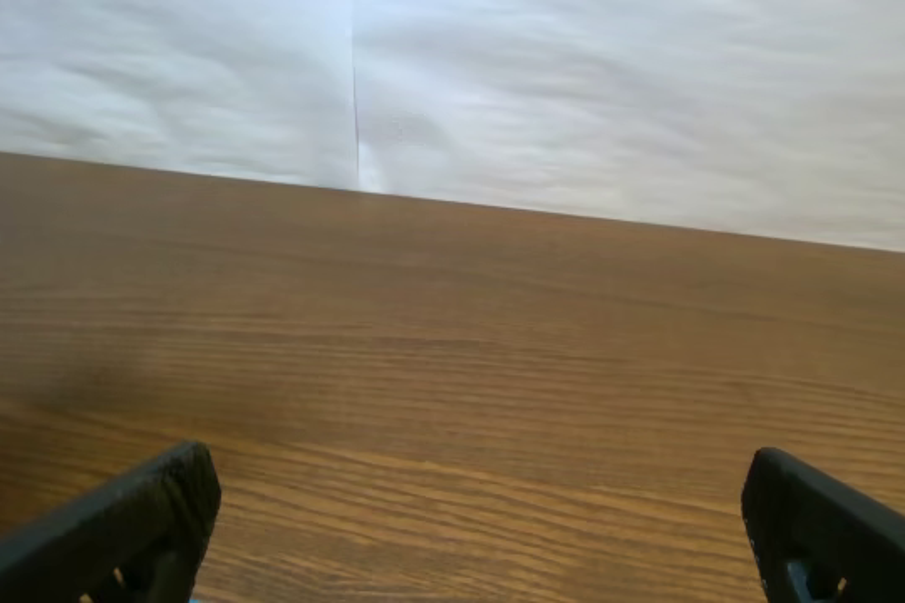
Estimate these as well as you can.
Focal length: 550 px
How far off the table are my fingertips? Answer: 17.2cm
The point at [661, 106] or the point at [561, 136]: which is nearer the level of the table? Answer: the point at [561, 136]
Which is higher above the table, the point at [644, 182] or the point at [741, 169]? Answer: the point at [741, 169]
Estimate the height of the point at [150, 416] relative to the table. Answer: 0.0cm
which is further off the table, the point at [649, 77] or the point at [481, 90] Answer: the point at [649, 77]
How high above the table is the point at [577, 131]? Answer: 9.2cm
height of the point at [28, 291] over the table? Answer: 0.0cm
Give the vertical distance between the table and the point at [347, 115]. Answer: 8.5cm
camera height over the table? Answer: 25.0cm
